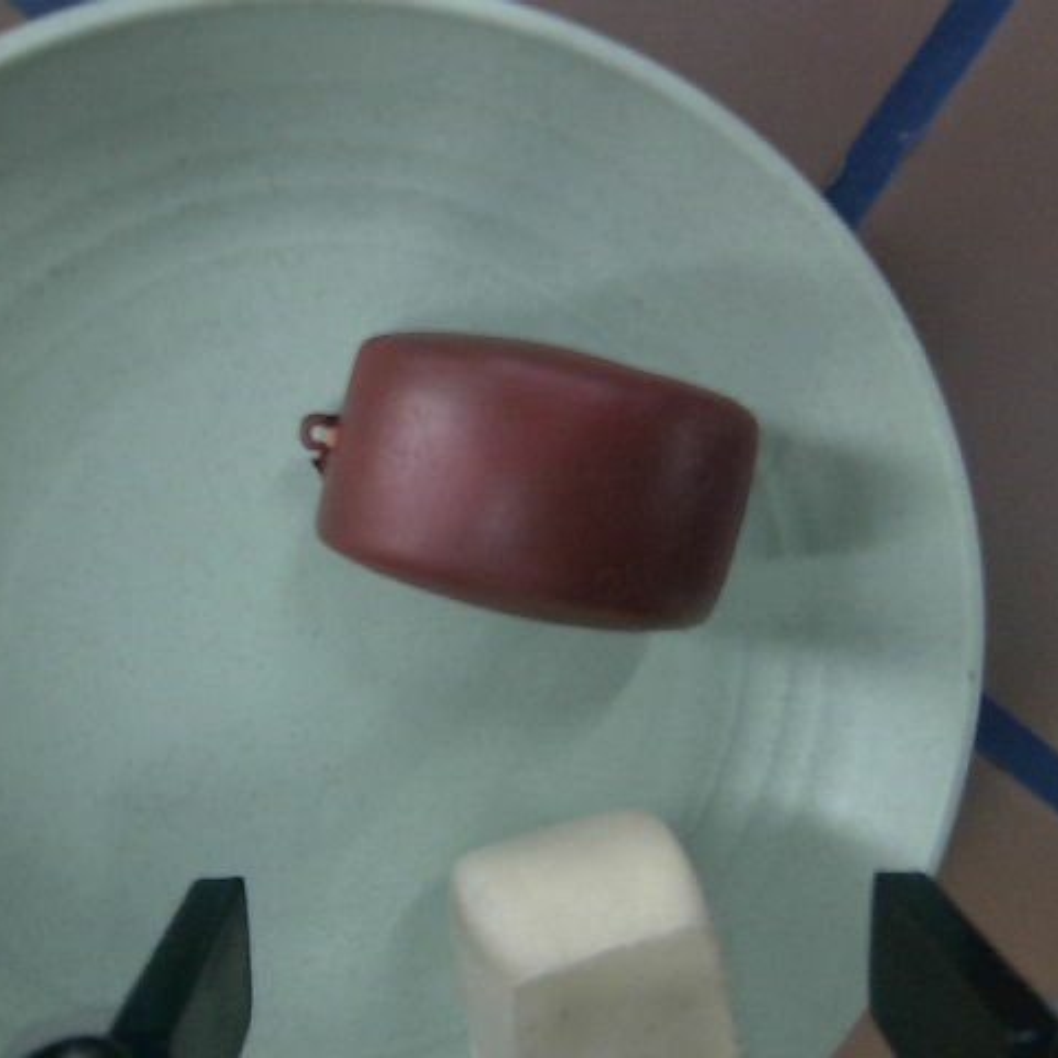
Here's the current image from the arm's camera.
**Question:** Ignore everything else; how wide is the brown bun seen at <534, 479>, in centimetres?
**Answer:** Around 3.5 cm.

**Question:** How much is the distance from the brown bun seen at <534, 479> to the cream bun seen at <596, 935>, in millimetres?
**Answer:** Around 63 mm.

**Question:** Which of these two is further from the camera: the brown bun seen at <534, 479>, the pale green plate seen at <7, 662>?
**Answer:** The pale green plate.

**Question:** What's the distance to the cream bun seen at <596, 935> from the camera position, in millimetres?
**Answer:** Around 139 mm.

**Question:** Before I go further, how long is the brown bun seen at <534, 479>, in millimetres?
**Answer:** Around 63 mm.

